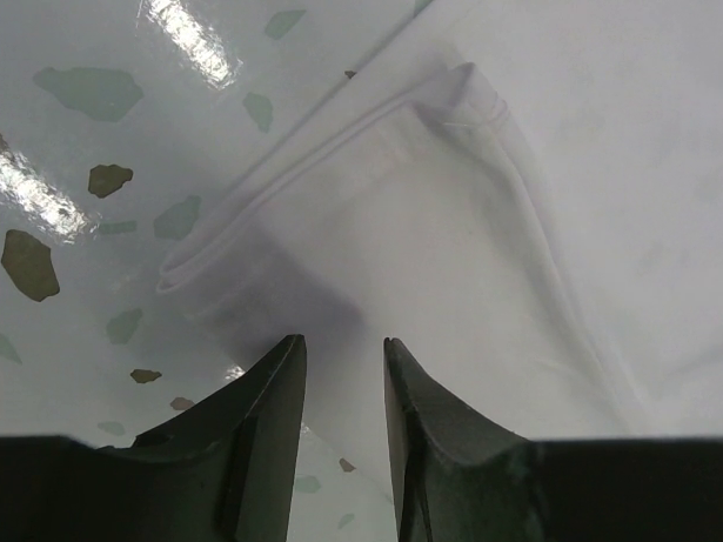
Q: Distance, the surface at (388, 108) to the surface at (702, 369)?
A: 21.6 centimetres.
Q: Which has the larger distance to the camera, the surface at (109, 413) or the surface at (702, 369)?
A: The surface at (702, 369).
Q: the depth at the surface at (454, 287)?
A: 17.5 centimetres.
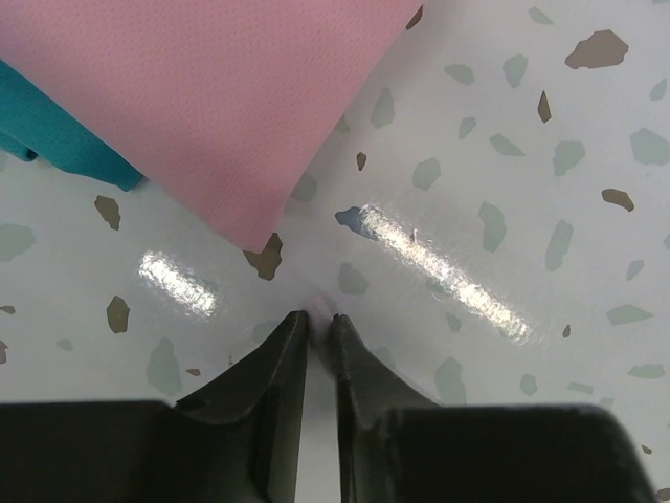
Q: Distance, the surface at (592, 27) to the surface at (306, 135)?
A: 11.7 centimetres.
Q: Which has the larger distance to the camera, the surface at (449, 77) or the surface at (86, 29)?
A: The surface at (449, 77).
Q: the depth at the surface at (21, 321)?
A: 14.8 centimetres.
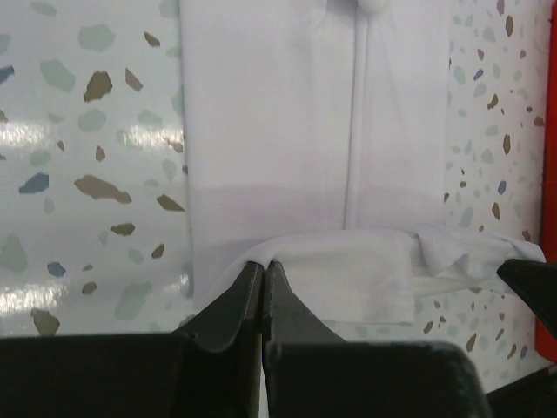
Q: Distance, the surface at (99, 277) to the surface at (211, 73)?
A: 14.6 centimetres.
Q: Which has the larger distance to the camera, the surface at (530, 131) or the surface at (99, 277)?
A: The surface at (530, 131).
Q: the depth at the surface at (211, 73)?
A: 22.2 centimetres.
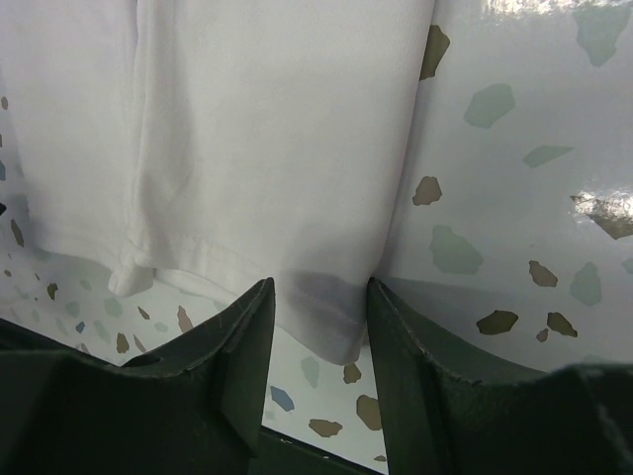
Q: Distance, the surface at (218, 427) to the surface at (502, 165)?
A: 10.3 centimetres.
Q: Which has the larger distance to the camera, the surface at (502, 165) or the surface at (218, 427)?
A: The surface at (502, 165).
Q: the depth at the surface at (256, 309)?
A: 11.1 centimetres.
